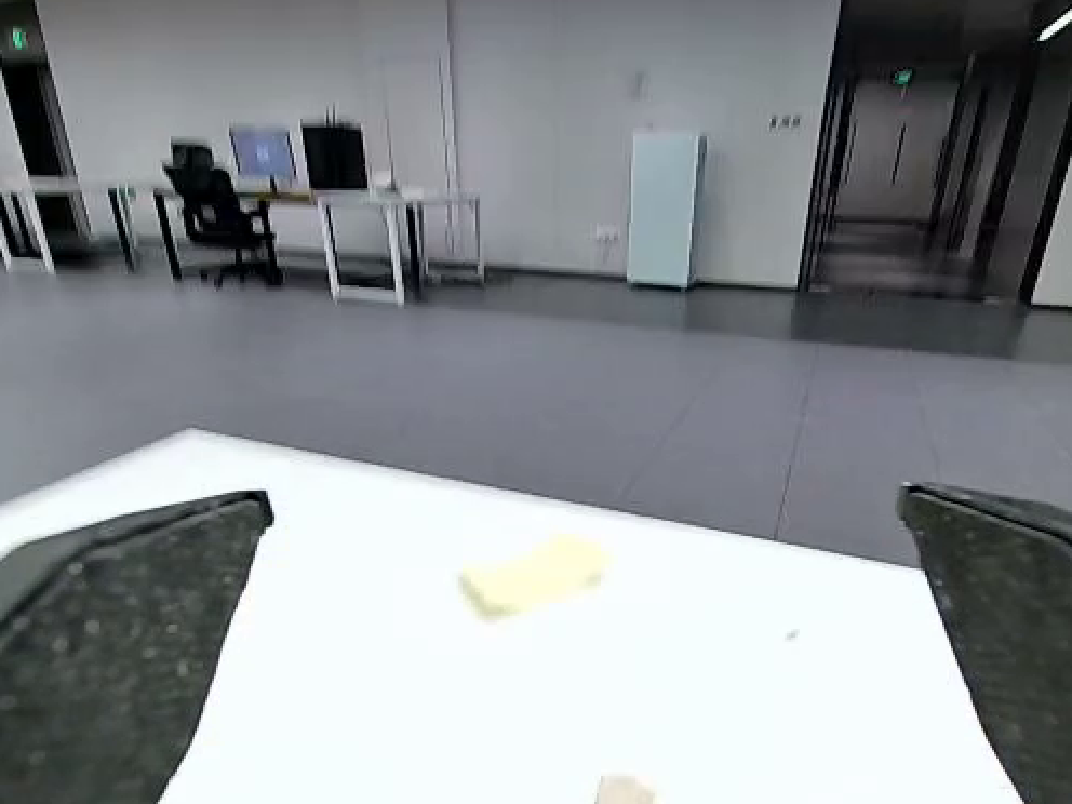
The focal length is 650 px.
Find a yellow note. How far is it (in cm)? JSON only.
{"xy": [532, 573], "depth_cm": 45.7}
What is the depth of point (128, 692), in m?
0.068
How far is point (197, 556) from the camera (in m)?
0.080
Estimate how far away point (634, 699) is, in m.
0.346
